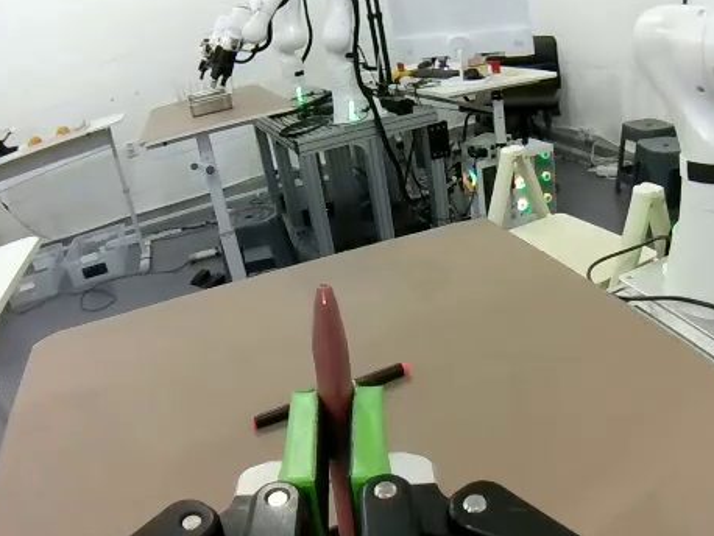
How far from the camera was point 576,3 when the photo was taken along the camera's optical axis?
3264mm

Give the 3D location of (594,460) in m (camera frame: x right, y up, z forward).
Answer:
(0.161, -0.128, 0.343)

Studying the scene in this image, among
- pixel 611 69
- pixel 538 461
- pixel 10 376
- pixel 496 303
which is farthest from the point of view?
pixel 611 69

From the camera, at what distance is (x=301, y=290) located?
631 mm

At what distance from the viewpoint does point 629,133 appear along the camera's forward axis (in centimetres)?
292.5

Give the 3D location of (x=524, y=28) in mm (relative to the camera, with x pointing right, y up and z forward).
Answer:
(710, 1005, 2170)

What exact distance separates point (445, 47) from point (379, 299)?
2116mm

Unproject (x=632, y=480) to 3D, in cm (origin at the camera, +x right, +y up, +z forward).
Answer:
(17.9, -13.7, 32.0)

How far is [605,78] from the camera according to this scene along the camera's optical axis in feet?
10.78

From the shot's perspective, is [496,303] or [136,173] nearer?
[496,303]

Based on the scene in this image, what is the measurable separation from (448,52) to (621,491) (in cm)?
237.6

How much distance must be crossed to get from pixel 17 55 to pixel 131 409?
393.6 cm

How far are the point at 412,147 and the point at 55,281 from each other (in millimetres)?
2417

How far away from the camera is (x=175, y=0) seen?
3.58 m

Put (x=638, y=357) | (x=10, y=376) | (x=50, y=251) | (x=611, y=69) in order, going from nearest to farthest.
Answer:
(x=638, y=357) → (x=10, y=376) → (x=611, y=69) → (x=50, y=251)

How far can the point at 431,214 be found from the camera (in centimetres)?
264.5

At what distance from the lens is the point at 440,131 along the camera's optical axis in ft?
7.85

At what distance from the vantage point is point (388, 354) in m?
0.49

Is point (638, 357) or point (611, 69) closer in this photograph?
point (638, 357)

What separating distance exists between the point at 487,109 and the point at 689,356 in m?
2.26

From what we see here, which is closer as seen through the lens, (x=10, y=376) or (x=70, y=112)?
(x=10, y=376)

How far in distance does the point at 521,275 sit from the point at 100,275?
10.849 ft

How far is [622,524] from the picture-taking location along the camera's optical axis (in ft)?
0.96
